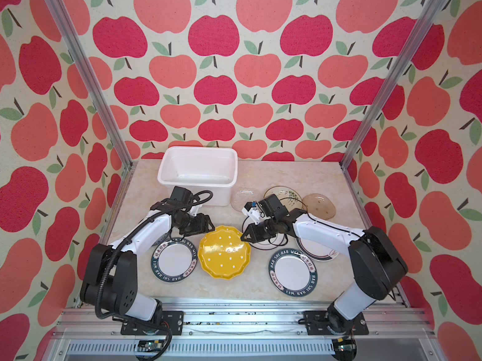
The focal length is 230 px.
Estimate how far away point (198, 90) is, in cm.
96.6
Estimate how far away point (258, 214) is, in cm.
82.2
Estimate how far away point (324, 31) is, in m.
0.81
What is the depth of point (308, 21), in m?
0.79
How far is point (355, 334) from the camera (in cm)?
73.2
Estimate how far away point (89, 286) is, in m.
0.45
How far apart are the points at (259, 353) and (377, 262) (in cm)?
48.9
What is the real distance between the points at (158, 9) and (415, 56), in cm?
92.1
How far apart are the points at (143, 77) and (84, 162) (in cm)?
41.5
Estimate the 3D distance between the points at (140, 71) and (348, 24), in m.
0.79
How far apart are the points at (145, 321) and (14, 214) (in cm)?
44.8
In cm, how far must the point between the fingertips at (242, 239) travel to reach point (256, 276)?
14.8
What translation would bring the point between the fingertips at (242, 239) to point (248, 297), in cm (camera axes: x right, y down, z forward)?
1.8, 19.3, -6.3
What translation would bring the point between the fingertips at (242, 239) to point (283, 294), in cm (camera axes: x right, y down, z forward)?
14.1, 18.4, -6.0
